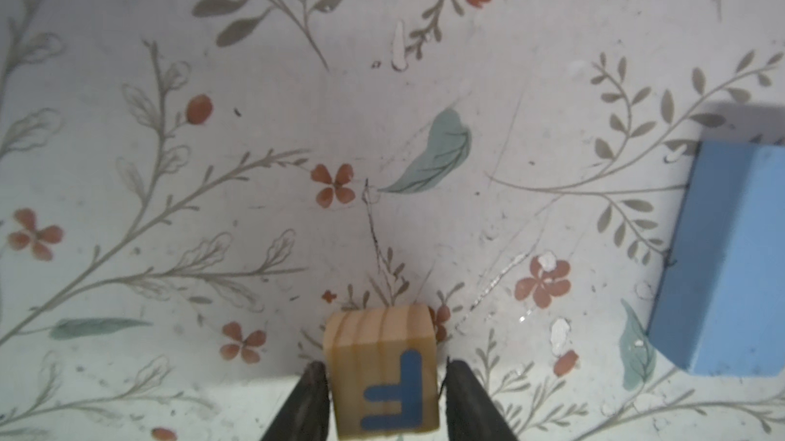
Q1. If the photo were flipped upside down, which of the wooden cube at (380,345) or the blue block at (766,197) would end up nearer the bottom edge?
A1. the blue block

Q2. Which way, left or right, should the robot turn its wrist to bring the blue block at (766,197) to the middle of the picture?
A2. right

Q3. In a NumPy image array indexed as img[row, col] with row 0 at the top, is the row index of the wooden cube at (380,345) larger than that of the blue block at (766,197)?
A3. yes

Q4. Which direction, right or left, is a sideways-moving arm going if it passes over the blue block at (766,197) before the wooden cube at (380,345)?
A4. left

